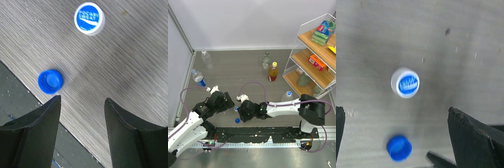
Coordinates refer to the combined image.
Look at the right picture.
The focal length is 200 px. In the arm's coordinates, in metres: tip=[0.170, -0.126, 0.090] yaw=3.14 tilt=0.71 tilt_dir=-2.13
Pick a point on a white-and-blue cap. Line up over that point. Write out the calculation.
White-and-blue cap: at (404, 82)
Spot straight below the gripper: (366, 85)
Error right in the image: about 0.039 m
Error up in the image: about 0.002 m
Image right, in the arm's axes = (cos(yaw), sin(yaw)) = (cos(3.14), sin(3.14)) = (-1.000, 0.002)
Image up, in the arm's axes = (-sin(yaw), cos(yaw)) = (-0.002, -1.000)
Move = error right * image right + error up * image up = 0.039 * (-1.000, 0.002) + 0.002 * (-0.002, -1.000) = (-0.039, -0.002) m
Target = tip + move = (0.170, -0.126) + (-0.039, -0.002) = (0.131, -0.128) m
Distance to move = sqrt((-0.039)^2 + (-0.002)^2) = 0.039 m
Lined up already (within 0.02 m)? 0.039 >= 0.02, so no
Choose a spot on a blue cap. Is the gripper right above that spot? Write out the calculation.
Blue cap: at (398, 147)
Spot straight below the gripper: (366, 85)
Error right in the image: about 0.037 m
Error up in the image: about -0.087 m
Image right, in the arm's axes = (cos(yaw), sin(yaw)) = (cos(3.14), sin(3.14)) = (-1.000, 0.002)
Image up, in the arm's axes = (-sin(yaw), cos(yaw)) = (-0.002, -1.000)
Move = error right * image right + error up * image up = 0.037 * (-1.000, 0.002) + (-0.087) * (-0.002, -1.000) = (-0.037, 0.087) m
Target = tip + move = (0.170, -0.126) + (-0.037, 0.087) = (0.133, -0.039) m
Distance to move = sqrt((-0.037)^2 + 0.087^2) = 0.095 m
Lined up (within 0.02 m)? 0.095 >= 0.02, so no
